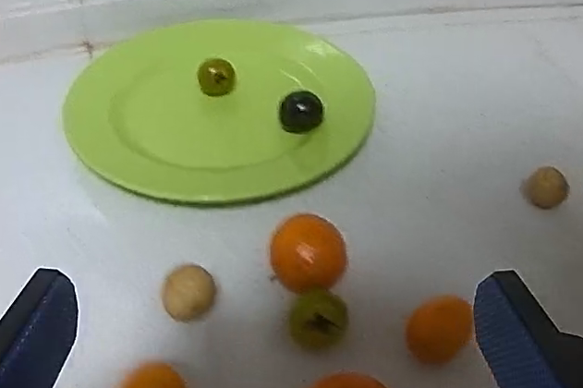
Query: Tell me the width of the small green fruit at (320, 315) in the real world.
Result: approximately 2.7 cm
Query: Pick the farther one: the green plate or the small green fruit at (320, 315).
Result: the green plate
